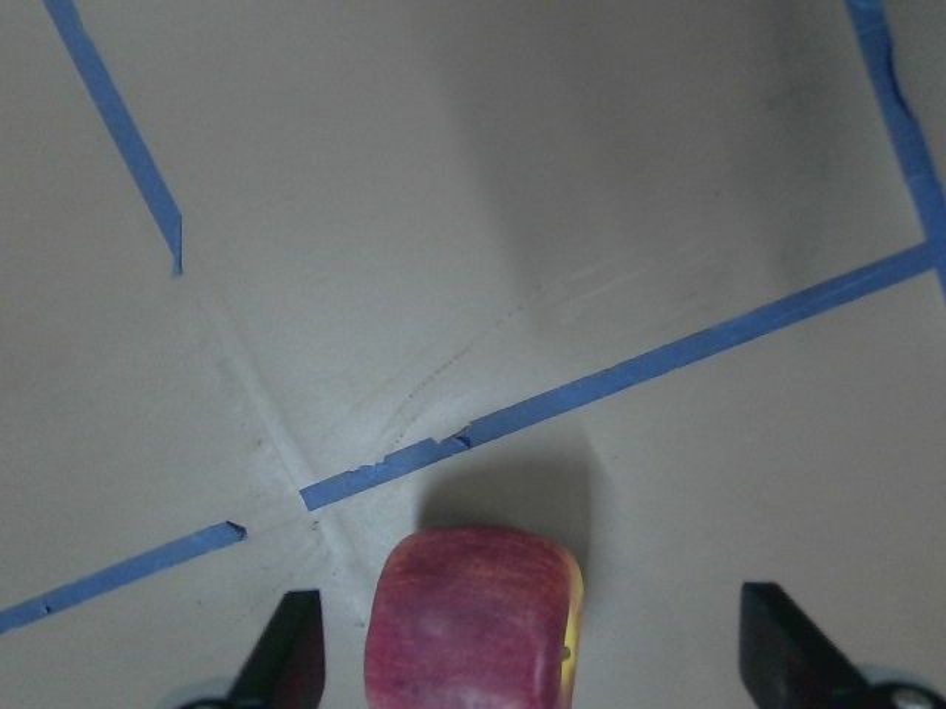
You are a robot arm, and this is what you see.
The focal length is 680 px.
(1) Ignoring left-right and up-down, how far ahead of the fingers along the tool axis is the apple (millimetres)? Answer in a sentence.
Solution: The approach depth from the fingertips to the apple is about 57 mm.
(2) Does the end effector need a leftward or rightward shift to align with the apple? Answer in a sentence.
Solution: The side of the gripper that the apple is on is the left.
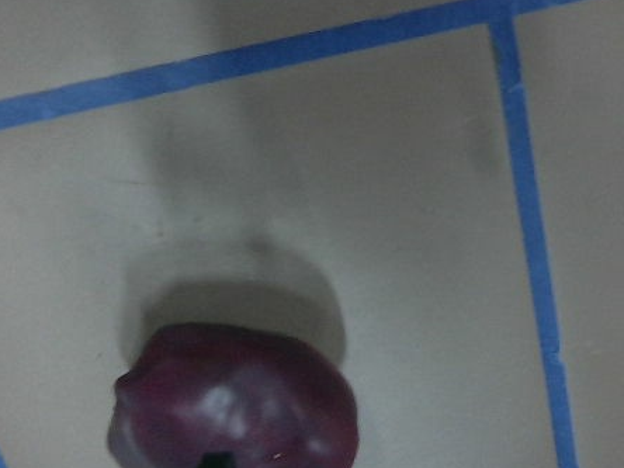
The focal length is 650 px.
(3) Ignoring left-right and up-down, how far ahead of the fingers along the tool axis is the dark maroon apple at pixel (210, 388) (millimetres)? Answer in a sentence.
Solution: The approach depth from the fingertips to the dark maroon apple is about 67 mm.
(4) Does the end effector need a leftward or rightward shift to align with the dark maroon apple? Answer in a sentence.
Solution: The side of the gripper that the dark maroon apple is on is the left.
